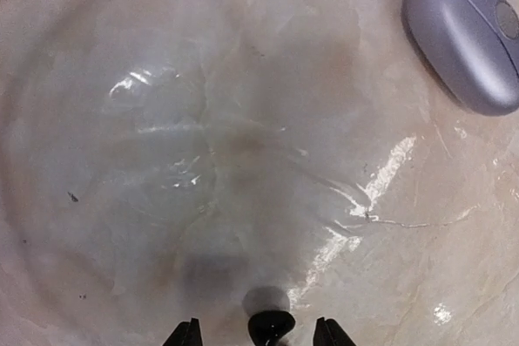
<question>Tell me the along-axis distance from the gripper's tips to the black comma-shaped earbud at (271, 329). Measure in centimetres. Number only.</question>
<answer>1.6</answer>
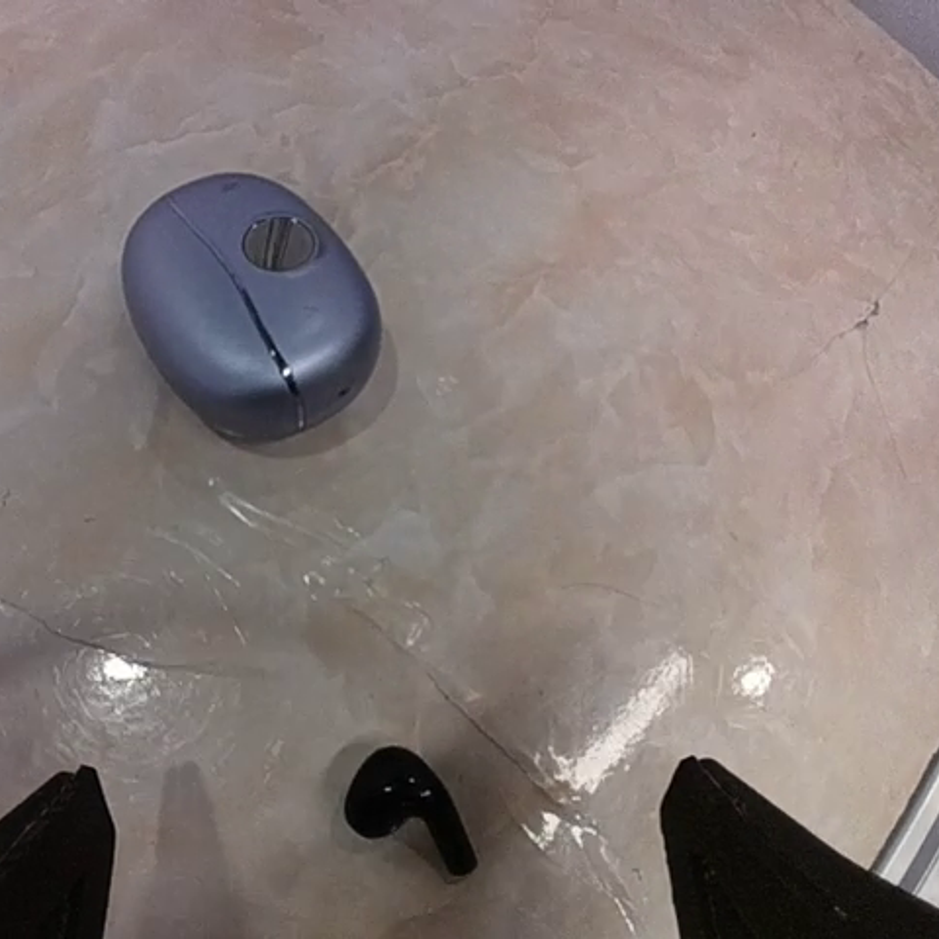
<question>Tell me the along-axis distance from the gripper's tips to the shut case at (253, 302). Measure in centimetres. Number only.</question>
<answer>6.8</answer>
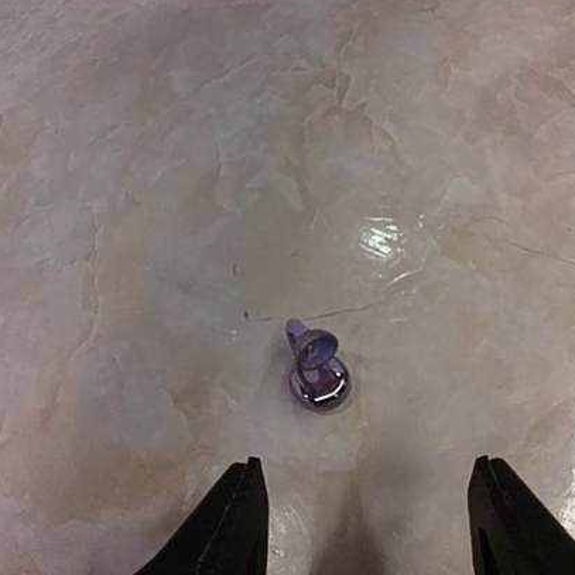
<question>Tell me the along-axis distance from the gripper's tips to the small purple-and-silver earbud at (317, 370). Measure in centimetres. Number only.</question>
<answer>5.3</answer>
